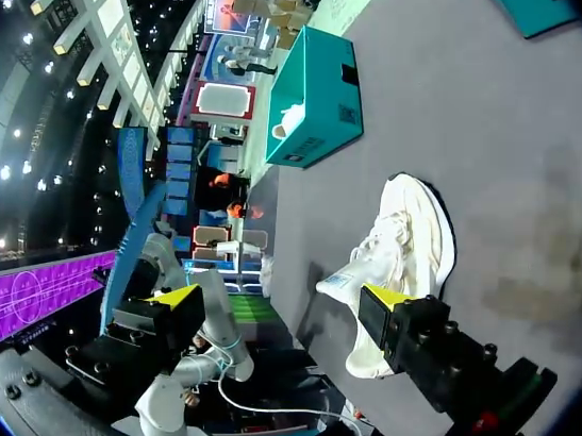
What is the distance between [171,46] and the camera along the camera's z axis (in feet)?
19.51

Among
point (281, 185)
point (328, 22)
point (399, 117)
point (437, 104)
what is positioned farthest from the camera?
point (328, 22)

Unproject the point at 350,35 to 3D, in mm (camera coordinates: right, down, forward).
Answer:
(175, -506, 461)

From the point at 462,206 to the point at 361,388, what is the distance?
0.40 m

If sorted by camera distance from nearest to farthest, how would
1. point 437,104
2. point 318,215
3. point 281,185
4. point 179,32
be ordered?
point 437,104
point 318,215
point 281,185
point 179,32

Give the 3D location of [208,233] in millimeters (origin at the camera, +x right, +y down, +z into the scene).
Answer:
(-2837, 545, 7361)

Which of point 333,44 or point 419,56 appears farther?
point 333,44

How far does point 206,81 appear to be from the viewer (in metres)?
6.38

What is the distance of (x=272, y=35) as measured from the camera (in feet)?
13.10

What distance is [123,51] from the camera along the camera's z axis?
3.93m

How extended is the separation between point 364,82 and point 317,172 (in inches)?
12.19

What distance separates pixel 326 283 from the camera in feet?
0.79

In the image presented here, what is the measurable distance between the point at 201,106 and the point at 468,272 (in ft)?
26.35

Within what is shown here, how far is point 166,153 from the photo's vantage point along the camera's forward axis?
6.79 meters

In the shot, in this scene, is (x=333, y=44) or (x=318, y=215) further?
(x=318, y=215)

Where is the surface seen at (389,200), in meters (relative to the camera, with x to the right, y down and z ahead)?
(0.137, -0.023, 0.291)

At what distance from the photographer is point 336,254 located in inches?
20.97

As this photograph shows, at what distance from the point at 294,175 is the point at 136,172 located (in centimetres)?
710.4

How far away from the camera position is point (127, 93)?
4856 millimetres

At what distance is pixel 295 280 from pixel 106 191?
750.4cm

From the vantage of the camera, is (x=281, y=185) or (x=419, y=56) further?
(x=281, y=185)

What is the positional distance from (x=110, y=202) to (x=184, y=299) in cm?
810.2

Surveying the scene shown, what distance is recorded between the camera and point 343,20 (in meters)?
1.82
